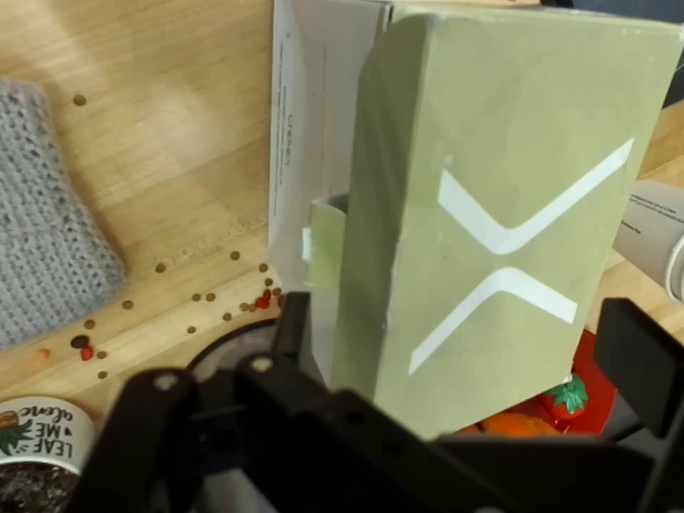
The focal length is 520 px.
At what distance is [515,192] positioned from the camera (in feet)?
0.54

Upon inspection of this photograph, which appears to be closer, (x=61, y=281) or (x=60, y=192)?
(x=60, y=192)

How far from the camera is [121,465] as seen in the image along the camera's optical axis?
85 mm

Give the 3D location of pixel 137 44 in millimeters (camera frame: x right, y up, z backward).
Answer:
(-99, 104, -259)

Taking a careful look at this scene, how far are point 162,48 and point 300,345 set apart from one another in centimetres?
20.2

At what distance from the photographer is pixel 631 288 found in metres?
0.48

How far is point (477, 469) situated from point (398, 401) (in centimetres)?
9.5

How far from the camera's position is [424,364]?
178 mm

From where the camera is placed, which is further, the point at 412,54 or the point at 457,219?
the point at 457,219

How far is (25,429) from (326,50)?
27.4cm

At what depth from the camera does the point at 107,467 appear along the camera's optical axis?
0.08m

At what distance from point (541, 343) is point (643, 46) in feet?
0.38

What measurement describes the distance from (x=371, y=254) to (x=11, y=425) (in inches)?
10.51

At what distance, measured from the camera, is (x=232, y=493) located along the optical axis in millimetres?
278

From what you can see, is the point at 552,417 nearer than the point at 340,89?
No

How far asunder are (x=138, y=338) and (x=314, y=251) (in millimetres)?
204

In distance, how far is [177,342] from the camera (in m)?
0.35

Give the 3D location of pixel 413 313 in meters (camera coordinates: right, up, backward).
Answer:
(0.023, -0.018, -0.164)

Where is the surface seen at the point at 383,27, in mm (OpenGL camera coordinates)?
(11, 61, -139)

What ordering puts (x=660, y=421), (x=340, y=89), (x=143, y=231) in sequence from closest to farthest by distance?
(x=660, y=421) → (x=340, y=89) → (x=143, y=231)

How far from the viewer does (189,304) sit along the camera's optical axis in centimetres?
33.8

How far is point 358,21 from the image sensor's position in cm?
15.8

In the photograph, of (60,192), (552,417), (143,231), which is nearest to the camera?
(60,192)
